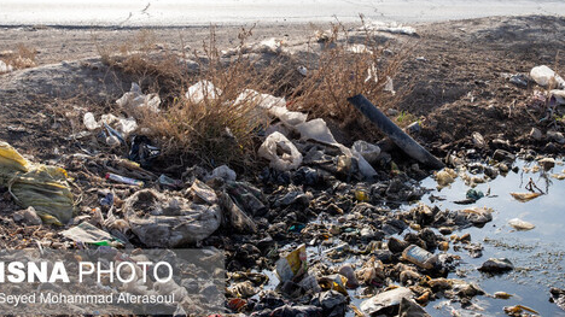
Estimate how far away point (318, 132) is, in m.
6.027
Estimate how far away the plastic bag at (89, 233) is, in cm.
421.5
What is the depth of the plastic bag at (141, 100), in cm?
580.5
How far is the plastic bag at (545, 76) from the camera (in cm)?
740.2
